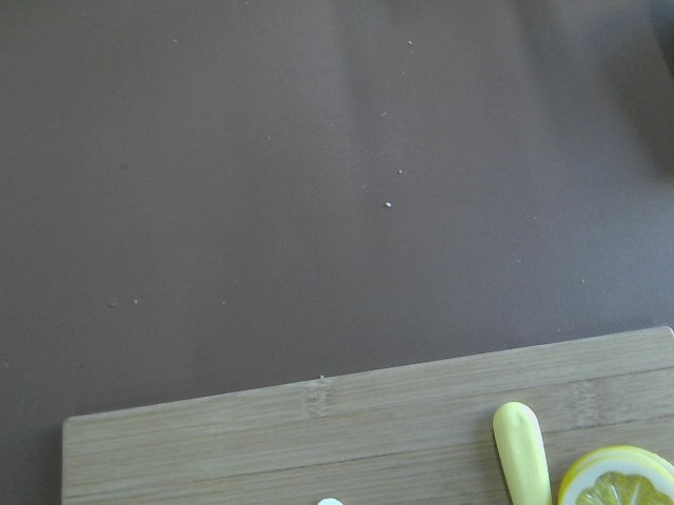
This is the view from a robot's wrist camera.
If you measured from the camera, would the surface at (632, 399) or the surface at (250, 322) be closer? -> the surface at (632, 399)
The surface at (162, 37) or the surface at (200, 384): which one is farther away from the camera? -> the surface at (162, 37)
depth of the surface at (361, 450)
Don't use digits. -> twenty-five centimetres
Estimate the camera's range to the surface at (453, 300). Don't use digits. -> twenty-eight centimetres
What's the z-distance of the surface at (282, 359) from the camera? Don't use digits. -> twenty-eight centimetres
